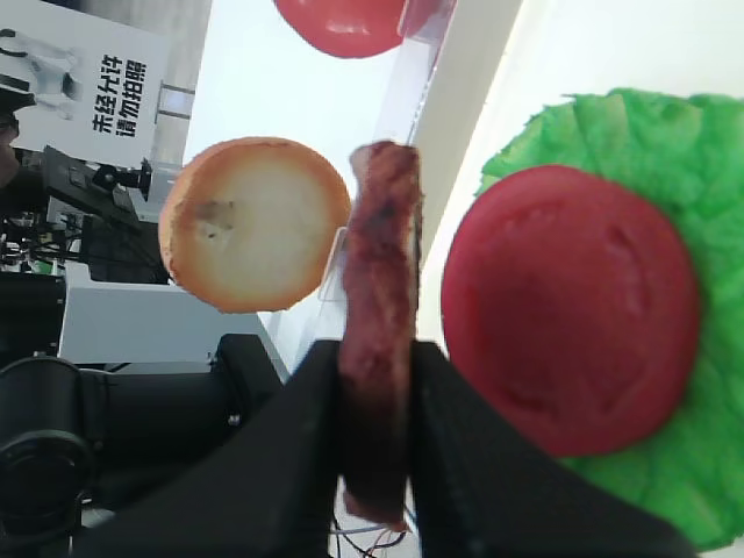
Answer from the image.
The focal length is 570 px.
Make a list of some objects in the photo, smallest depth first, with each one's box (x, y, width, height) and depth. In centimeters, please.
- green lettuce leaf: [478, 88, 266, 462], 13.9 cm
- red tomato slice: [442, 166, 258, 291], 15.2 cm
- red tomato slice: [274, 0, 132, 58], 24.3 cm
- white sign: [0, 0, 169, 166], 269.0 cm

